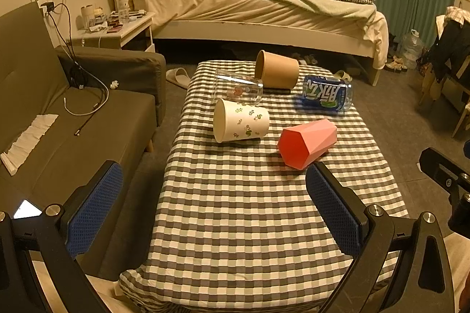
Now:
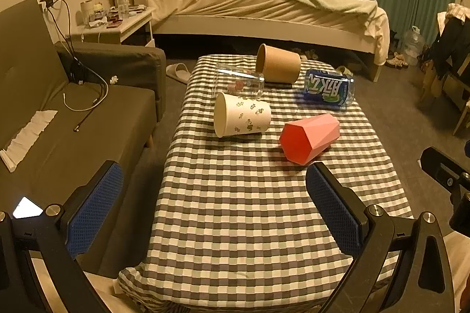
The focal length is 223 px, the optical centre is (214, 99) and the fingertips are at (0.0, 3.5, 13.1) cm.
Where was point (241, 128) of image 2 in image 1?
[240, 134]
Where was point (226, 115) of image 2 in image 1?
[225, 121]
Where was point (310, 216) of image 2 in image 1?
[307, 219]
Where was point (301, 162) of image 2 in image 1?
[299, 167]
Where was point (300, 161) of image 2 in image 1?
[297, 166]
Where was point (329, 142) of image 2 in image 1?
[326, 147]
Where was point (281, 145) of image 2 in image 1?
[279, 150]
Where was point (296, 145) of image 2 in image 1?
[293, 150]
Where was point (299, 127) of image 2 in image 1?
[296, 133]
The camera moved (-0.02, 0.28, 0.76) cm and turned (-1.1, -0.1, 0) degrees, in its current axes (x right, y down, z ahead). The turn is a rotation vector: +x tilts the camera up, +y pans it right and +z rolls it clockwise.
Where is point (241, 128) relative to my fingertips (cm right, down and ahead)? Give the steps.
Same point in image 1: (240, 134)
Lens distortion: small
Without the rotation = (240, 134) rotated by (1.1, 0.1, 0) degrees = (240, 130)
Disparity in y = 130 − 128 = 2 px, too small to triangulate
Depth by eye ≈ 34.1 cm
Right of the camera = (x − centre x) × depth / focal length = (241 − 214) × 34.1 / 223 = 4.1 cm
Down from the camera = (y − centre y) × depth / focal length = (128 − 99) × 34.1 / 223 = 4.4 cm
Offset = (right, down, depth) − fingertips = (4.1, 4.4, 34.1) − (0.0, 3.5, 13.1) = (4.1, 0.9, 21.0) cm
Between the fingers? no
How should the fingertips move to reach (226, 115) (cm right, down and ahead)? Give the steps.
Same point in image 1: (225, 121)
Lens distortion: small
Without the rotation = (225, 121) rotated by (1.1, 0.1, 0) degrees = (225, 117)
Disparity in y = 117 − 115 = 2 px, too small to triangulate
Depth by eye ≈ 32.9 cm
Right of the camera = (x − centre x) × depth / focal length = (226 − 214) × 32.9 / 223 = 1.8 cm
Down from the camera = (y − centre y) × depth / focal length = (115 − 99) × 32.9 / 223 = 2.4 cm
Offset = (right, down, depth) − fingertips = (1.8, 2.4, 32.9) − (0.0, 3.5, 13.1) = (1.8, -1.1, 19.8) cm
Between the fingers? no
